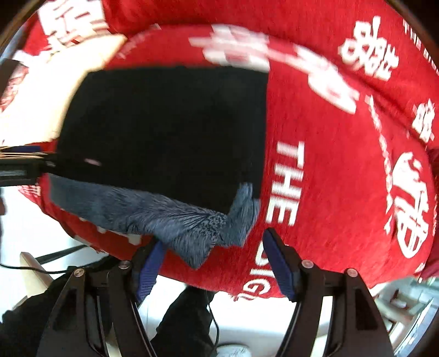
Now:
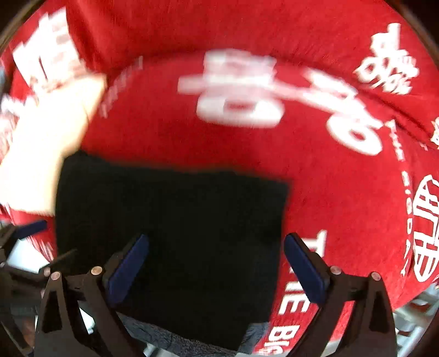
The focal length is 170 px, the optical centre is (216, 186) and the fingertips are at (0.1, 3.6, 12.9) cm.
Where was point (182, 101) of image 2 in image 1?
[192, 50]
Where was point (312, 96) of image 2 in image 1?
[298, 62]
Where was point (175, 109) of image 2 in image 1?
[186, 54]
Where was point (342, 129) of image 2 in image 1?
[320, 85]
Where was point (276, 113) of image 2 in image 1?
[267, 65]
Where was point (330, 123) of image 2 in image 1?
[310, 79]
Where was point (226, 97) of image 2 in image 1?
[228, 52]
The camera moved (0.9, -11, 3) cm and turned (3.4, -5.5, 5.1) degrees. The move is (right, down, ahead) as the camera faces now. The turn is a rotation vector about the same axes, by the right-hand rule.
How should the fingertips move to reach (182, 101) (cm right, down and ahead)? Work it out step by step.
Match in image 1: (192, 50)
Lens distortion: too large to triangulate
Estimated depth ≈ 23.6 cm
Right of the camera ≈ -5.3 cm
Down from the camera ≈ -13.2 cm
Offset = (right, down, depth) − fingertips = (-5.3, -13.2, 23.6) − (0.1, 3.6, 12.9) = (-5.4, -16.8, 10.7) cm
Between the fingers? no
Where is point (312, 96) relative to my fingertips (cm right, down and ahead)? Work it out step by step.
Match in image 1: (298, 62)
Lens distortion: too large to triangulate
Estimated depth ≈ 22.2 cm
Right of the camera ≈ 16.2 cm
Down from the camera ≈ -15.2 cm
Offset = (right, down, depth) − fingertips = (16.2, -15.2, 22.2) − (0.1, 3.6, 12.9) = (16.1, -18.8, 9.3) cm
Between the fingers? no
